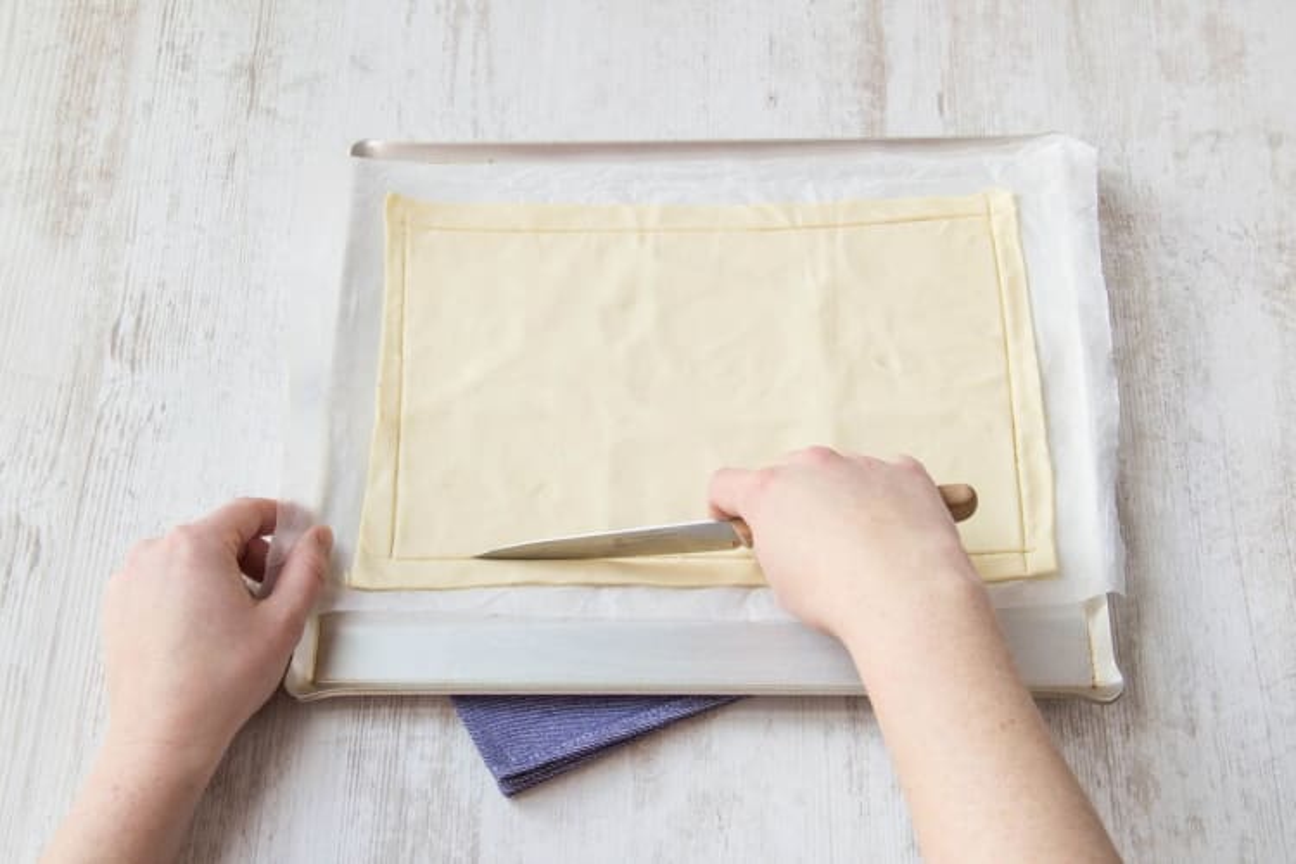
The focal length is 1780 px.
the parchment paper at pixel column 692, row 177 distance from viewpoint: 88.8 cm
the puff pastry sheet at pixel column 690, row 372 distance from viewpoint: 83.9 cm
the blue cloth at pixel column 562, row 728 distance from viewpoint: 78.2 cm
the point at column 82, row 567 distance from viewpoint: 83.5 cm
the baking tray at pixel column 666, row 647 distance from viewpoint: 79.1 cm
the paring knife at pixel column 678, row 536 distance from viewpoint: 77.7 cm
